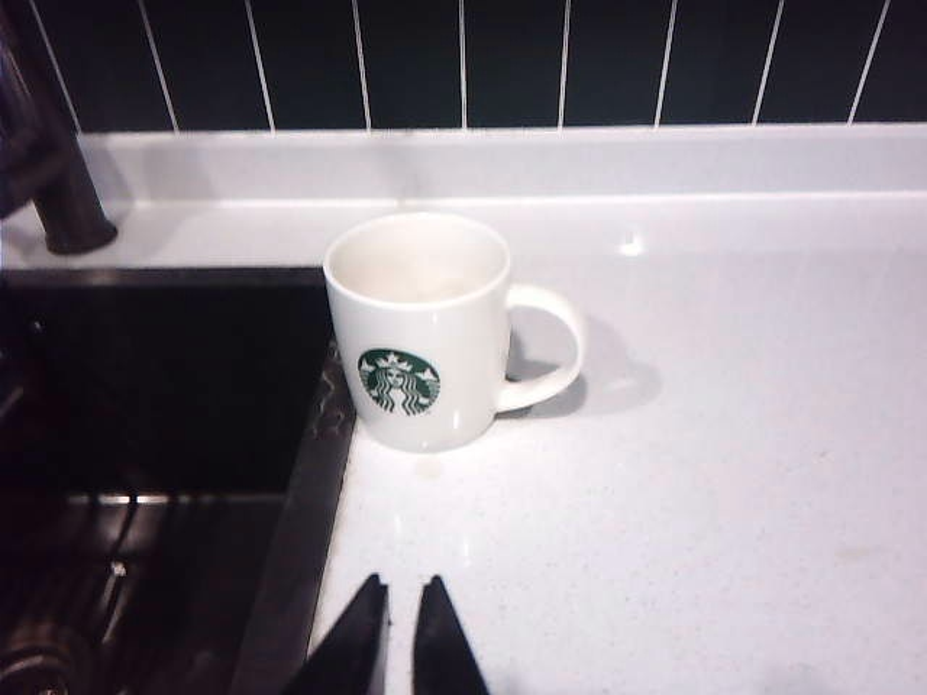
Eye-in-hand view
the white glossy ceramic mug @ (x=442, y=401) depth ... 12.0 in
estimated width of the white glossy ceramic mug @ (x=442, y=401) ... 4.1 in
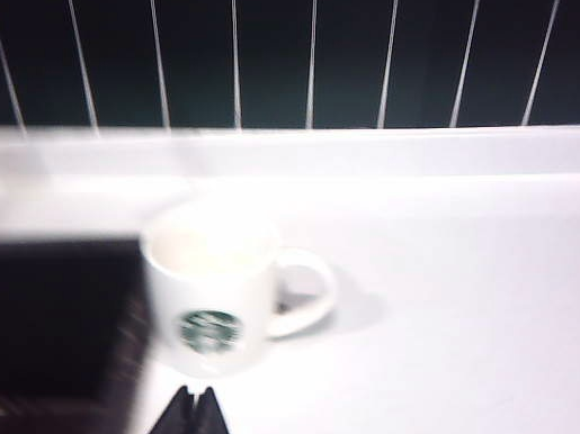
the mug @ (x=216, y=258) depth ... 14.3 in
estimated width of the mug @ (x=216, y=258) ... 3.9 in
